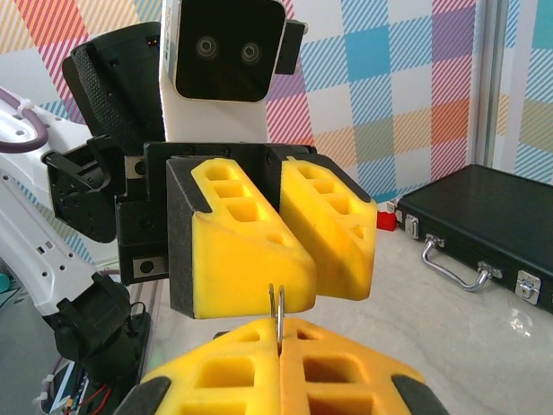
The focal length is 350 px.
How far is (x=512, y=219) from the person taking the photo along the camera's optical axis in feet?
1.685

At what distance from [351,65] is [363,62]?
24 mm

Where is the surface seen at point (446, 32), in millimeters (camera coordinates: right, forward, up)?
(332, 683, 341)

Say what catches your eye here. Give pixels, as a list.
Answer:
- keyring (276, 304)

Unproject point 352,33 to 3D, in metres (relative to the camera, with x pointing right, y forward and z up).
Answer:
(0.141, 0.653, 0.323)

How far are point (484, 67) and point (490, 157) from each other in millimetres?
199

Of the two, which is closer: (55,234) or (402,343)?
(55,234)

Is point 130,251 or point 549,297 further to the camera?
point 549,297

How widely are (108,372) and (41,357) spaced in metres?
0.178

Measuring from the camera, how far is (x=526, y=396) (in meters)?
0.363

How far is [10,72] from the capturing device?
58.6cm

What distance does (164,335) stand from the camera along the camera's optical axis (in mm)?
537

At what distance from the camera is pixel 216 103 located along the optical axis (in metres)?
0.154

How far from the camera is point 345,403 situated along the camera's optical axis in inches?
2.33

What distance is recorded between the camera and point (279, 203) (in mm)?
152

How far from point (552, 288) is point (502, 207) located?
0.534ft

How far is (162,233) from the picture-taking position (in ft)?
0.500

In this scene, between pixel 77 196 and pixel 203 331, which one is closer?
pixel 77 196
